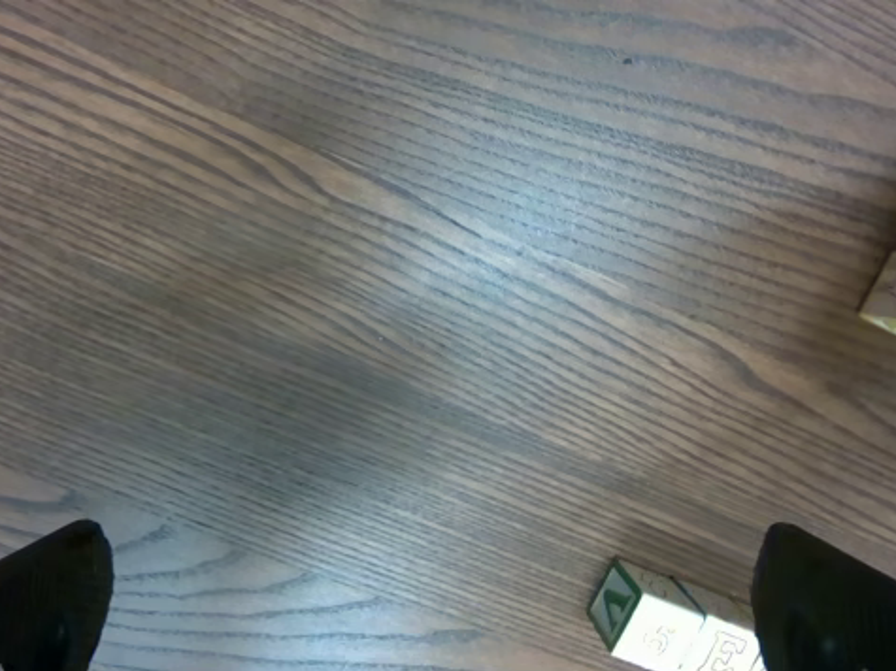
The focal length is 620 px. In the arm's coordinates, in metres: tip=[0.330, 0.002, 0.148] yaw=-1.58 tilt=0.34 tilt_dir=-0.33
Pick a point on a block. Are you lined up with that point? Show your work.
Block: at (644, 615)
Spot straight below the gripper: (378, 371)
Gap right in the image: about 0.106 m
Gap up in the image: about -0.095 m
Image right, in the arm's axes = (cos(yaw), sin(yaw)) = (cos(-1.58), sin(-1.58)) = (-0.009, -1.000)
Image up, in the arm's axes = (-sin(yaw), cos(yaw)) = (1.000, -0.009)
Move = gap right * image right + gap up * image up = 0.106 * (-0.009, -1.000) + (-0.095) * (1.000, -0.009) = (-0.096, -0.105) m
New position = tip + move = (0.330, 0.002) + (-0.096, -0.105) = (0.234, -0.103) m
Distance to move = sqrt((-0.096)^2 + (-0.105)^2) = 0.142 m
Lined up (within 0.02 m)? 0.142 >= 0.02, so no
